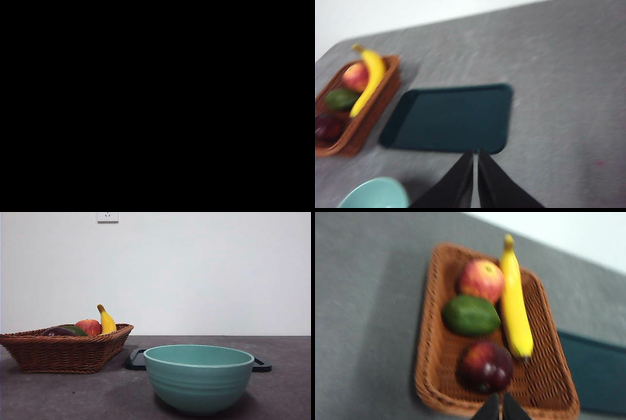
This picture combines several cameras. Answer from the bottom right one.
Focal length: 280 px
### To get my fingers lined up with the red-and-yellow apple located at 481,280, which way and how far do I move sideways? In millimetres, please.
29 to the left

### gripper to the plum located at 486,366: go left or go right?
left

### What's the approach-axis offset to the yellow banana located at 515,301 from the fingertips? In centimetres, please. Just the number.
31.5

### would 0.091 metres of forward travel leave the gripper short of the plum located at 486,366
Yes

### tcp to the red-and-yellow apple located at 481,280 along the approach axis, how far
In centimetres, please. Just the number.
29.8

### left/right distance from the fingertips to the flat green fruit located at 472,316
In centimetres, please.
3.9 to the left

